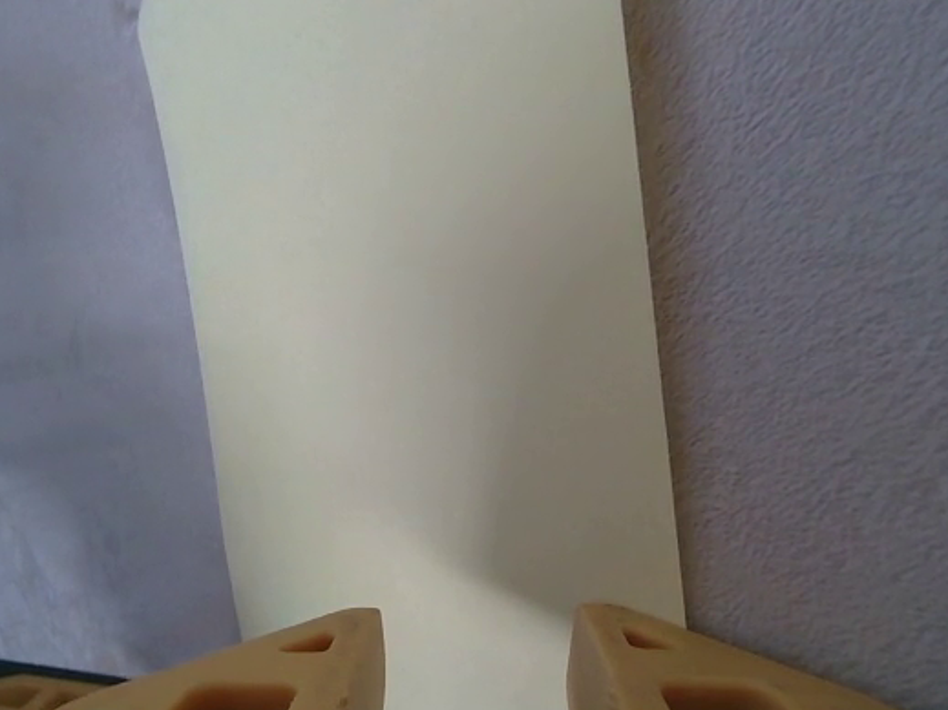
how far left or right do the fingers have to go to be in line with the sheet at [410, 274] I'd say 1.0 centimetres to the left.
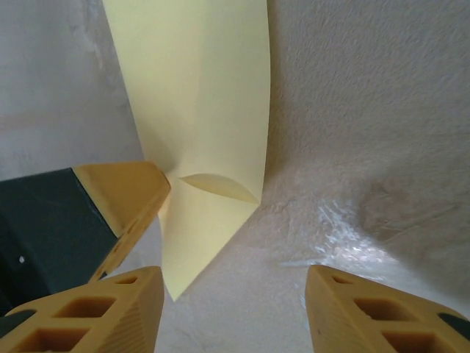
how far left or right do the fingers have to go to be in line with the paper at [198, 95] I'd say 1.7 centimetres to the left.
